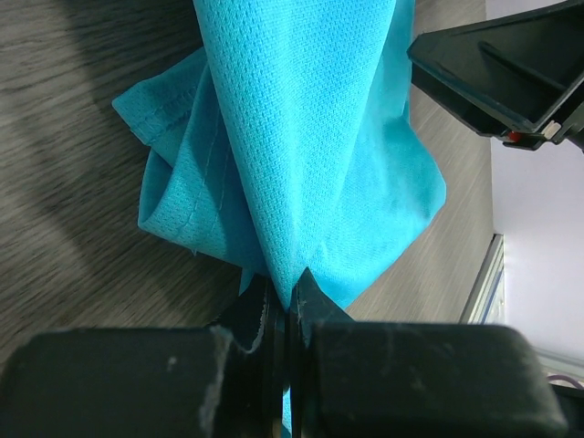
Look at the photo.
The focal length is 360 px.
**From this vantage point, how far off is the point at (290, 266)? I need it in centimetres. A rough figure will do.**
11 centimeters

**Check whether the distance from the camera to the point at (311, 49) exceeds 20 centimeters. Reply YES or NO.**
NO

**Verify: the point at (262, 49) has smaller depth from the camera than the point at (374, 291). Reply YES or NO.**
YES

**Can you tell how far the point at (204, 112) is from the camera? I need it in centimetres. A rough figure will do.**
12 centimeters

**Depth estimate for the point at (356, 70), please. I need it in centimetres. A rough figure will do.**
13 centimeters

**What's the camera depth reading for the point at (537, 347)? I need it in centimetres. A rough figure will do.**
74 centimeters

